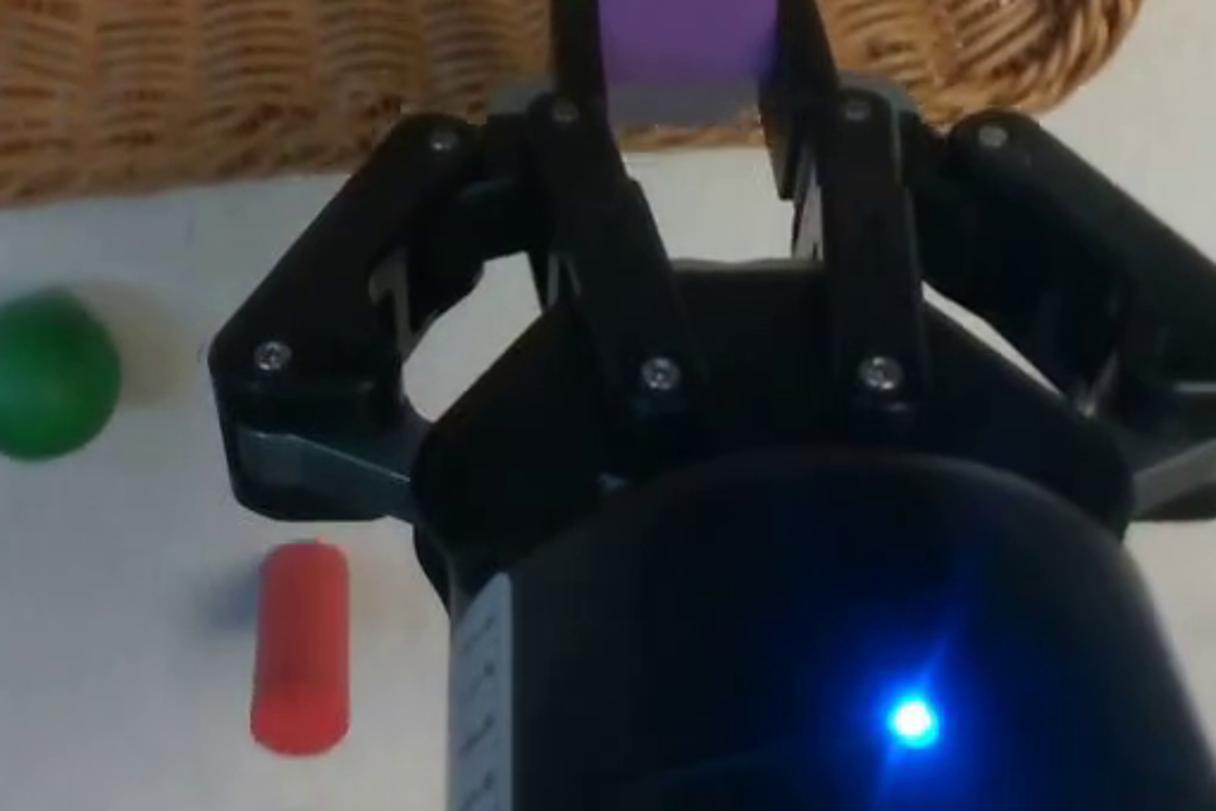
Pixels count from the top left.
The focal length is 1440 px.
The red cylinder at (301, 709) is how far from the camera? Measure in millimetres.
About 420 millimetres from the camera.
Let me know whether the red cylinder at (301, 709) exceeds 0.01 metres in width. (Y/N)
Y
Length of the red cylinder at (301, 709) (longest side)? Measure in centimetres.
It comes to about 6.5 centimetres.
